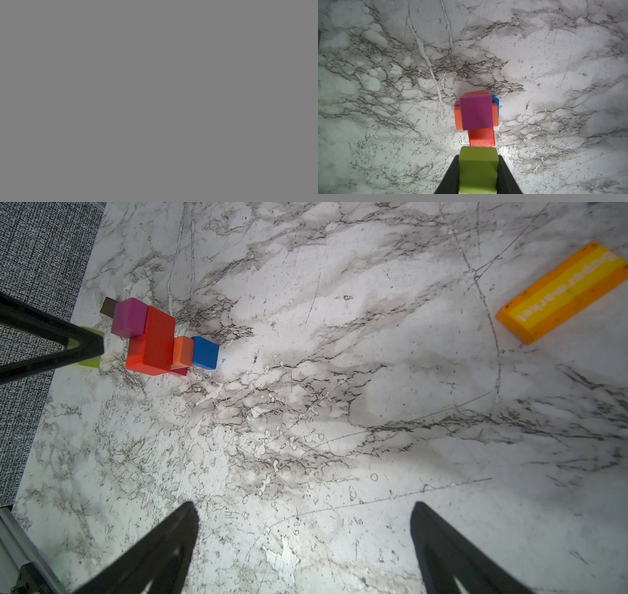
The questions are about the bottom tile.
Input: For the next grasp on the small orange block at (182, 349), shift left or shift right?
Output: left
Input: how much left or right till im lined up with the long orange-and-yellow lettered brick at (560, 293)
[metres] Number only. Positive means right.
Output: +0.160
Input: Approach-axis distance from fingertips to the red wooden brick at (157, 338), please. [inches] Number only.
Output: 6.6
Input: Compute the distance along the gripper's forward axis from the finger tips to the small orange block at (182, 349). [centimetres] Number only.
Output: 17.1
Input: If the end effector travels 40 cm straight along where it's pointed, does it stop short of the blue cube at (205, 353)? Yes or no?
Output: no
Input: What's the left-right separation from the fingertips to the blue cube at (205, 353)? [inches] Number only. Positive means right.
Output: -4.5
